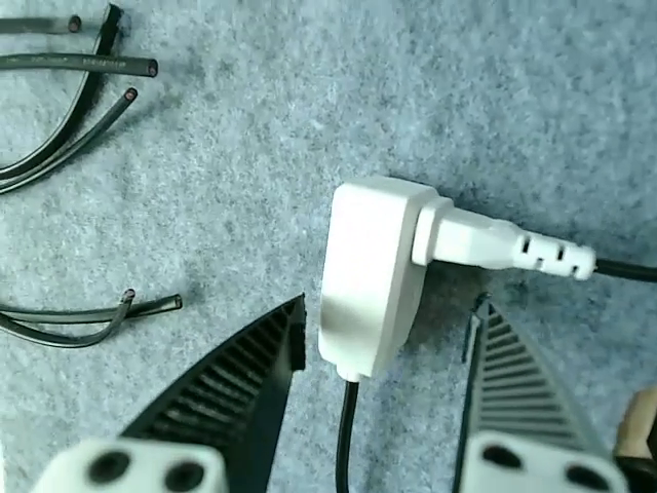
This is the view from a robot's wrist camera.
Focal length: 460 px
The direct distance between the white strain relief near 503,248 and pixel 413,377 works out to 5.7 cm.
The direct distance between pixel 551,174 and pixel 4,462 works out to 29.4 cm.
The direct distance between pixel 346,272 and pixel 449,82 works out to 5.6 cm.
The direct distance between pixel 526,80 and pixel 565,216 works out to 3.5 cm.
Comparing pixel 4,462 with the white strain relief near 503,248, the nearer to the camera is the white strain relief near 503,248.
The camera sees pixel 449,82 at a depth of 12.0 cm.
